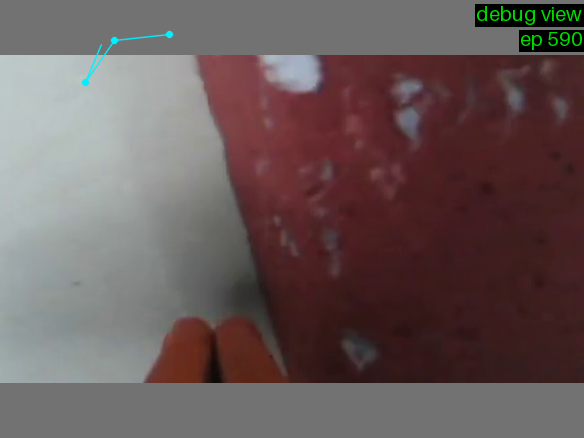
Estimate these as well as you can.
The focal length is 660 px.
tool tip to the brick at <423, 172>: 5.2 centimeters
